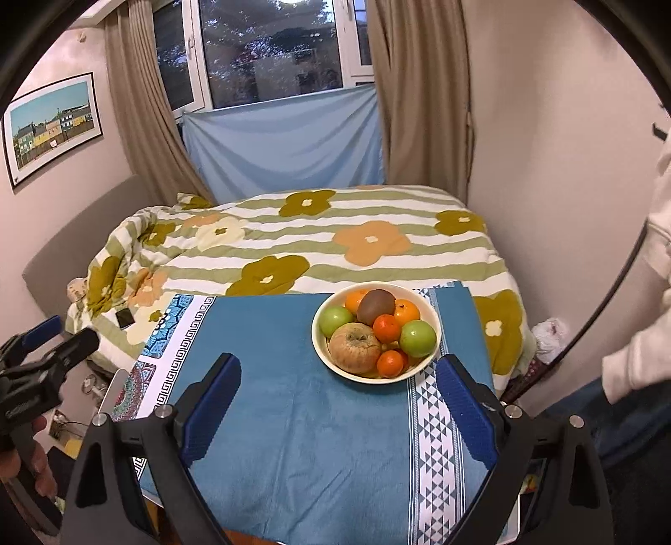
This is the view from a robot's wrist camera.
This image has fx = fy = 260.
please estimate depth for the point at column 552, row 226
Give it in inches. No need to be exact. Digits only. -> 25
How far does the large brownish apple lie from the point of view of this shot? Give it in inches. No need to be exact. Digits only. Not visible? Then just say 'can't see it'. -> 13
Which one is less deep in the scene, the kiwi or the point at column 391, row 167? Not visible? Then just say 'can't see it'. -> kiwi
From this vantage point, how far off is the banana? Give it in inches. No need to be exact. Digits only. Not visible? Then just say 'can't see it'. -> can't see it
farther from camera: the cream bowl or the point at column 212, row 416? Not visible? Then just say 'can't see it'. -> cream bowl
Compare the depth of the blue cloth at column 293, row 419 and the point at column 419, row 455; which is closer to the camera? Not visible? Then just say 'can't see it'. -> point at column 419, row 455
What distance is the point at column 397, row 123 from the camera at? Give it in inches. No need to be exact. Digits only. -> 45
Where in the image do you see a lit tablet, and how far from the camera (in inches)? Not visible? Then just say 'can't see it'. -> can't see it
